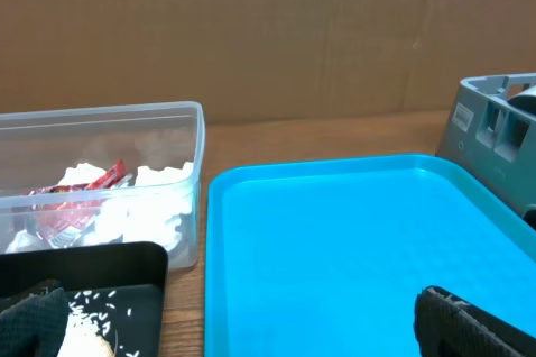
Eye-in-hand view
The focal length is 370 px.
Is the black tray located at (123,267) left or right of the gripper, and by how much? Round it. Answer: 4 inches to the left
Forward distance along the approach axis, fingertips to the black tray? Round it. Answer: Approx. 6 inches
